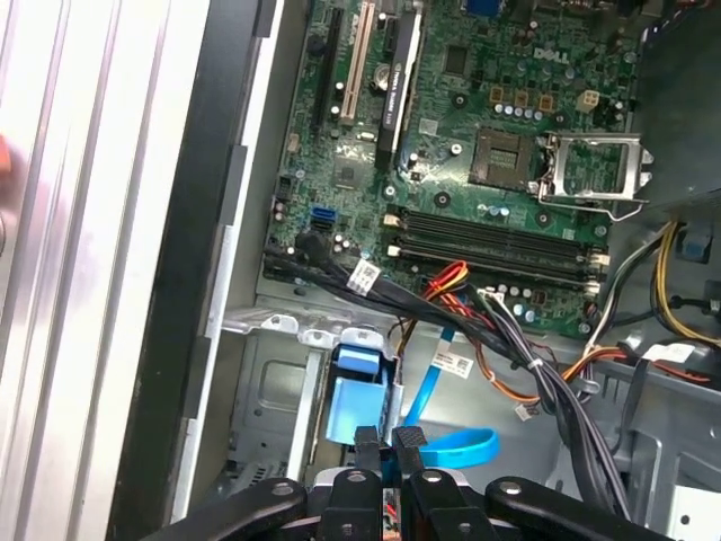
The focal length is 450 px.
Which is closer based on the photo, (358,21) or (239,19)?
(239,19)

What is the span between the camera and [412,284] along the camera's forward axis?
322 millimetres

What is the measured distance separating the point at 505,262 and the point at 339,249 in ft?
0.386

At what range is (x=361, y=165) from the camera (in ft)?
1.072

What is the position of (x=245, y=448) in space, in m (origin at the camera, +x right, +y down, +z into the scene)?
(-0.085, 0.129, 0.334)

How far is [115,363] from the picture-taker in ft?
1.125

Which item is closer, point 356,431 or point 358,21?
point 356,431

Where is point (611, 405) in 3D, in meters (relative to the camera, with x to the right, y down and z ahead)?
(0.156, 0.080, 0.272)

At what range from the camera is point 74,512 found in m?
0.342

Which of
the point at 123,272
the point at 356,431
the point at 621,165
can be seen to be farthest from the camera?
the point at 123,272

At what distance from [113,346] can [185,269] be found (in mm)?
222

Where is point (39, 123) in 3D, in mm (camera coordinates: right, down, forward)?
(-249, -119, 346)

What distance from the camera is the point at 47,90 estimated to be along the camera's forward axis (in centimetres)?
34.6

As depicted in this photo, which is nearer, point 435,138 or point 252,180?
point 252,180

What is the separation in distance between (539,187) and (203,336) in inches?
10.21

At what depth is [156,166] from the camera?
34.6 cm

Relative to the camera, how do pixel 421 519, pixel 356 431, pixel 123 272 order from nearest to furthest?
pixel 421 519
pixel 356 431
pixel 123 272

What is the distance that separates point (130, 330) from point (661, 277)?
38.7cm

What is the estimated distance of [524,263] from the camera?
12.49 inches

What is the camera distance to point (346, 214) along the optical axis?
1.069ft

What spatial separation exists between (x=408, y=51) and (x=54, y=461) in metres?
0.389

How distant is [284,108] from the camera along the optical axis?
1.021 feet

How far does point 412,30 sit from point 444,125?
8.2cm
